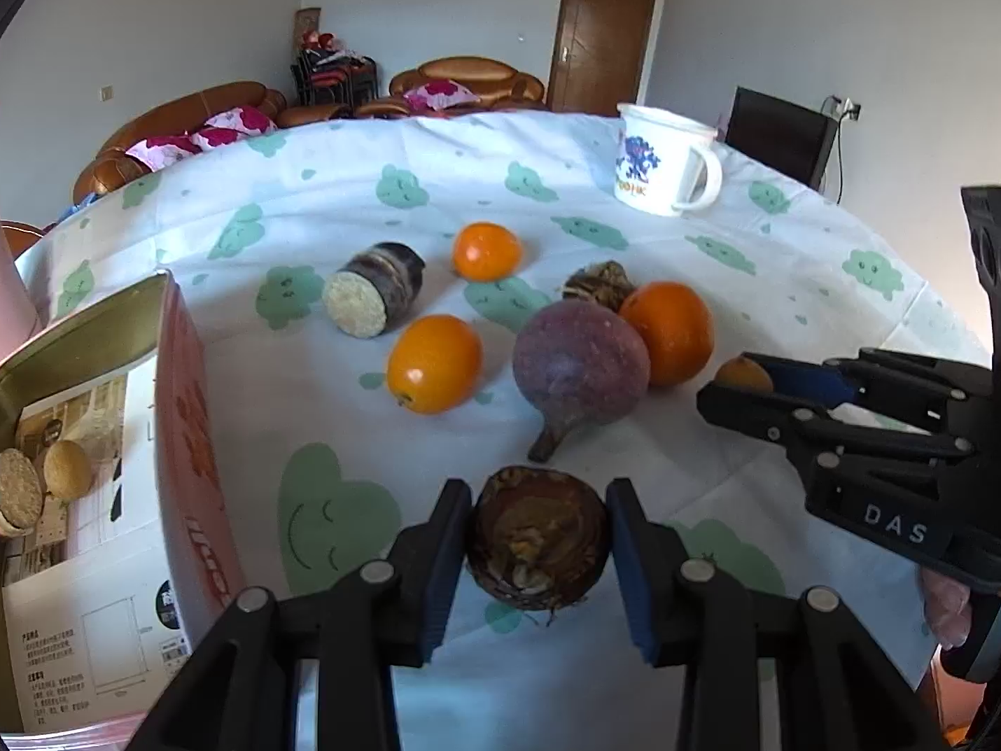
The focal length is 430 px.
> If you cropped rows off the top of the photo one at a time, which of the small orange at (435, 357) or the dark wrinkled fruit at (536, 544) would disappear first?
The small orange.
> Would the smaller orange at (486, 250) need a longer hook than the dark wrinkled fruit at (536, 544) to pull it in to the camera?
Yes.
